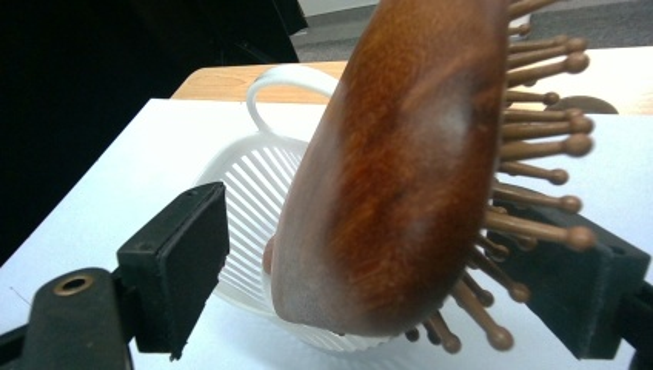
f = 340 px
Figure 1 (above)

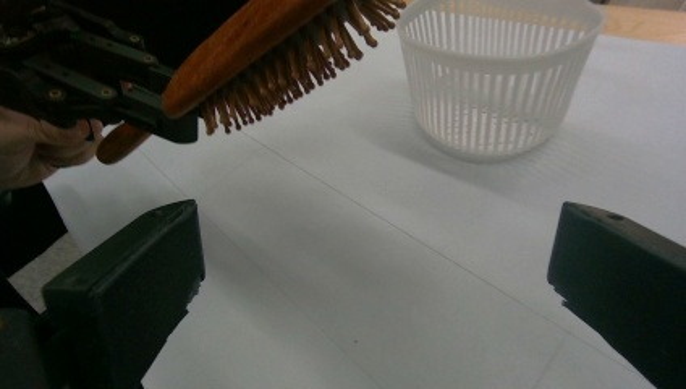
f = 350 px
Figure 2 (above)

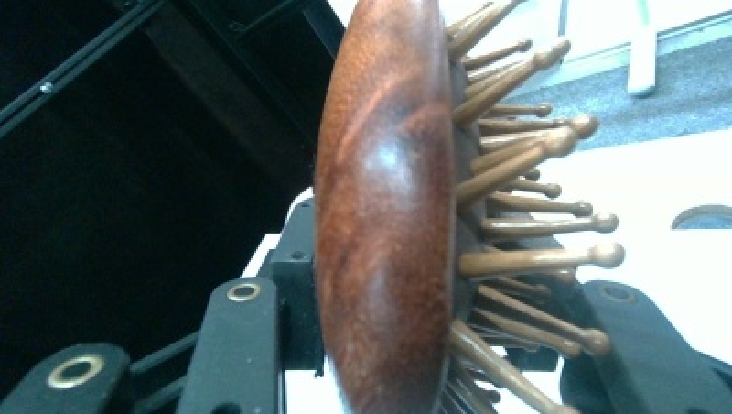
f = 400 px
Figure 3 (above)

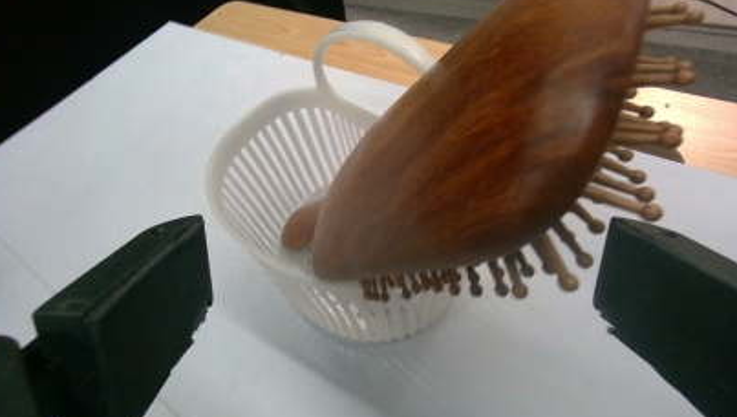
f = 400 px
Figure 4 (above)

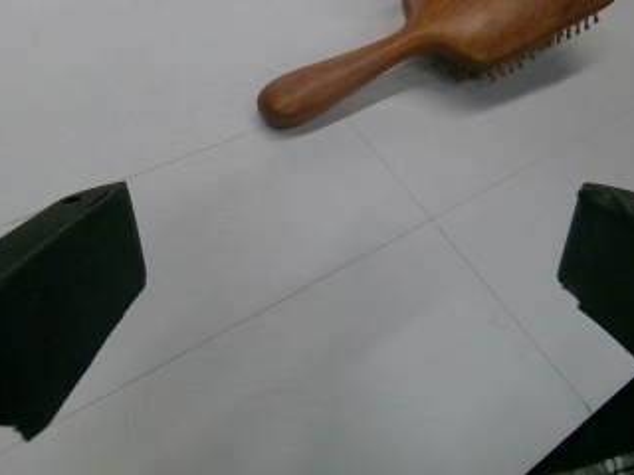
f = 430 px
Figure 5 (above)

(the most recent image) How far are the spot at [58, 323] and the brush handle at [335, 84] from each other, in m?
0.200 metres.

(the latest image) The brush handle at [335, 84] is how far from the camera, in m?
0.235 metres.

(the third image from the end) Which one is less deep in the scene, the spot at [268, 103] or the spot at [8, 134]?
The spot at [8, 134].

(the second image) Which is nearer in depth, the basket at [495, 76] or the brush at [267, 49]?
The brush.

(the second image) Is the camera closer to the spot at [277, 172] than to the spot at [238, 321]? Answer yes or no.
No.

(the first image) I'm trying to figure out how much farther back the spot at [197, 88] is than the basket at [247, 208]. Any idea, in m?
0.296 metres.

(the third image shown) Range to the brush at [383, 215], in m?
0.053 metres.

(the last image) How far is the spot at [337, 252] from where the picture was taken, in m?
0.203 metres.

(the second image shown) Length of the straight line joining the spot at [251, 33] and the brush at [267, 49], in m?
0.008 metres.

